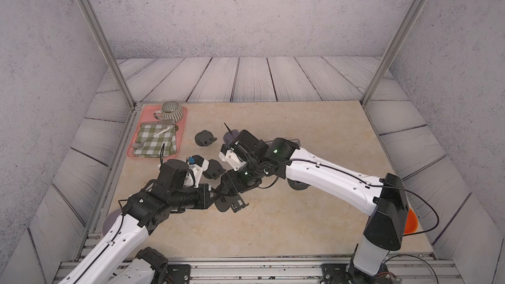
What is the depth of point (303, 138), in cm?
109.8
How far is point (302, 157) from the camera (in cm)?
52.8
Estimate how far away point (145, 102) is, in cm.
126.8
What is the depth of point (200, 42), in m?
1.032
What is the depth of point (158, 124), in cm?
112.3
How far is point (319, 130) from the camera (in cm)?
112.6
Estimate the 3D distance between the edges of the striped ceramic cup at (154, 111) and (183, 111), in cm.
13.0
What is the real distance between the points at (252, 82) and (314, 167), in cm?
74.1
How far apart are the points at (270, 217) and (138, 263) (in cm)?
44.6
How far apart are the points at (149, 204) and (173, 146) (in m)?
0.536
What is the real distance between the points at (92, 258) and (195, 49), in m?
0.830
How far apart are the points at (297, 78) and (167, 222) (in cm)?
83.3
